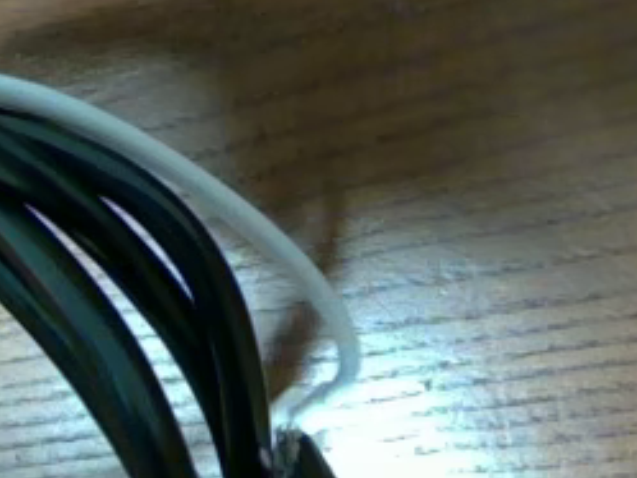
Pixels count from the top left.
Checking: how far is pixel (622,167) from my camera right now? Answer in a sentence. Answer: Seen from the camera, pixel (622,167) lies at a depth of 122 millimeters.
For pixel (397,425) and pixel (75,182), whose distance to the camera is larger? Answer in a sentence. Answer: Looking at pixel (397,425) and pixel (75,182), the one further back is pixel (397,425).
How far is pixel (205,24) from me, looking through this camera? Answer in a sentence. Answer: Judging by eye, pixel (205,24) is 118 millimeters from the camera.
Estimate depth: pixel (170,3). Answer in a sentence. Answer: The distance between the lens and pixel (170,3) is 117 millimeters.
Give the depth of pixel (566,34) relative to the camera. Answer in a sentence. Answer: Pixel (566,34) has a depth from the camera of 117 millimeters.
Looking at this photo, what's the depth of pixel (78,440)? Answer in a sentence. Answer: The photo places pixel (78,440) at a depth of 138 millimeters.
